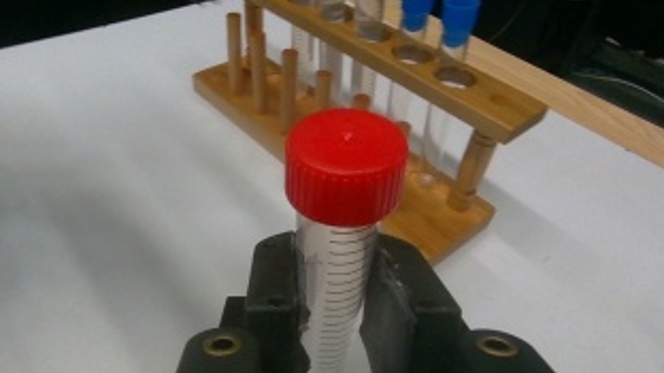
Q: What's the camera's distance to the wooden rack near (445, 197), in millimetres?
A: around 285 millimetres
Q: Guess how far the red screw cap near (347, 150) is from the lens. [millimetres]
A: around 66 millimetres
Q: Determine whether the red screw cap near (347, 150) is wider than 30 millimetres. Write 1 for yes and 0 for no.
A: 0
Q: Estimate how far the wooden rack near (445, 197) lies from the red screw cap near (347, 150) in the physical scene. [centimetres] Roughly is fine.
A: around 24 centimetres
